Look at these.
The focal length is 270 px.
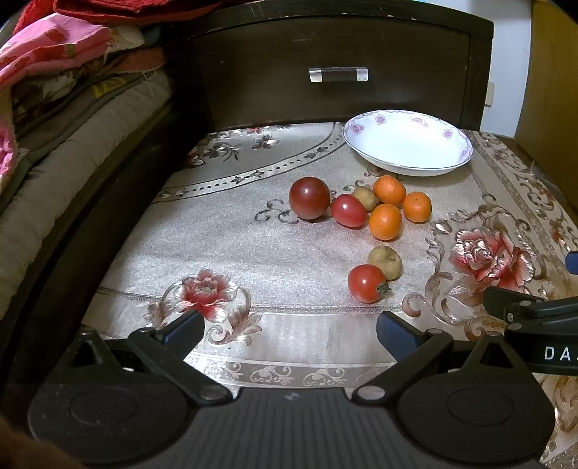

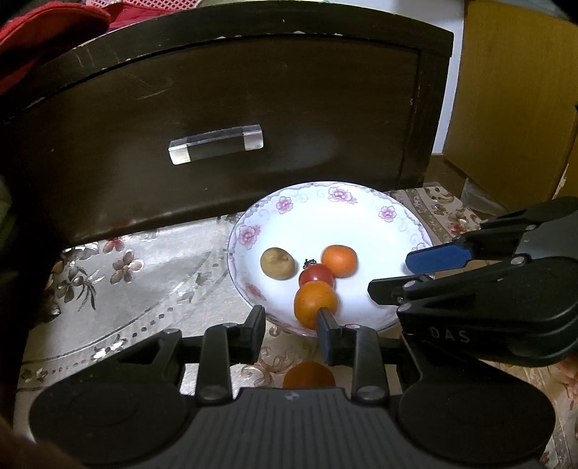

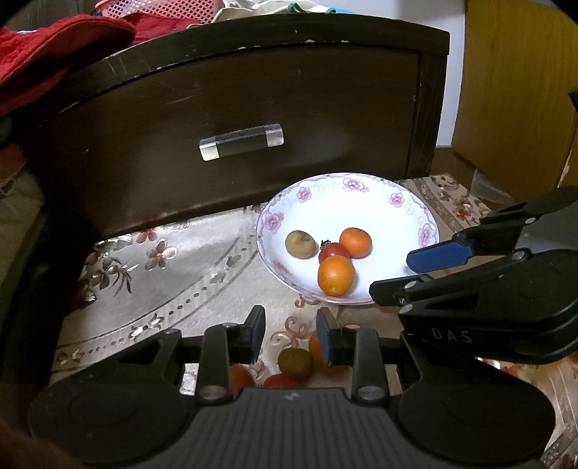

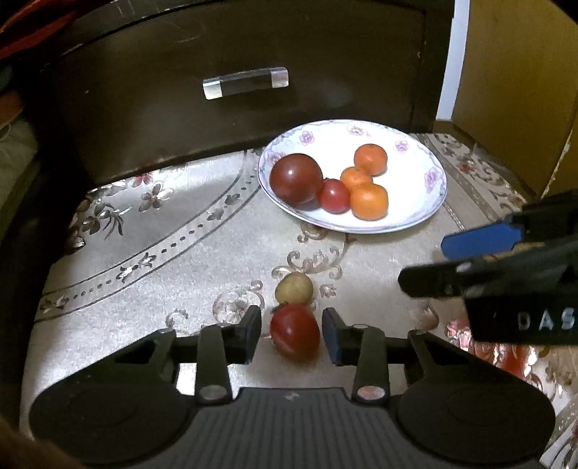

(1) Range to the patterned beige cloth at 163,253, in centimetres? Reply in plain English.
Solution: Roughly 22.1cm.
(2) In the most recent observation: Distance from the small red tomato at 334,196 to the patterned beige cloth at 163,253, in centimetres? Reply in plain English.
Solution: Straight line: 15.7cm.
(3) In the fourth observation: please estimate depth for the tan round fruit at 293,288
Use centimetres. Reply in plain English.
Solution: Looks like 17.1cm.
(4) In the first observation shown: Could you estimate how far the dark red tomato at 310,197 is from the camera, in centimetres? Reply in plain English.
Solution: Estimated at 24.4cm.
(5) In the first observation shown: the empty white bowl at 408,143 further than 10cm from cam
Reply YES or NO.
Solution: YES
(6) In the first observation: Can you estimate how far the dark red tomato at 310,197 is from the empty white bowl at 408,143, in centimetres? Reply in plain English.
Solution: Close to 21.3cm.
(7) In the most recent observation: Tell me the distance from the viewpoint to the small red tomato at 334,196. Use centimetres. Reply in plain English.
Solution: About 21.6cm.
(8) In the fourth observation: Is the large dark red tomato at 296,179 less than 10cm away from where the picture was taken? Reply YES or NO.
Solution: NO
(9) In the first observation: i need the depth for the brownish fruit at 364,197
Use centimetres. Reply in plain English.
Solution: I'd say 25.4cm.
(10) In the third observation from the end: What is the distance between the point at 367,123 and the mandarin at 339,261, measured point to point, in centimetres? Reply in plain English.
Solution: Just about 16.4cm.
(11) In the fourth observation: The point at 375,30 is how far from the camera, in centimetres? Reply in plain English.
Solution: 21.9cm from the camera.
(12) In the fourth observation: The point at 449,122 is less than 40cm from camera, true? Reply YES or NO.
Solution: NO
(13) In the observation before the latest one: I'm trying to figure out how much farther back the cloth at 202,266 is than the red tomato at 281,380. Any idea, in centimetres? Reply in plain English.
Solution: About 10.9cm.
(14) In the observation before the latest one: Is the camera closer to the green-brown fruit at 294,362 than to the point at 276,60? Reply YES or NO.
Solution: YES
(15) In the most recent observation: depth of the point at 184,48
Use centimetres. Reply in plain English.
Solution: 20.1cm from the camera.
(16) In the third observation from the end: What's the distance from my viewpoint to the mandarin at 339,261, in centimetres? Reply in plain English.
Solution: Looks like 21.5cm.
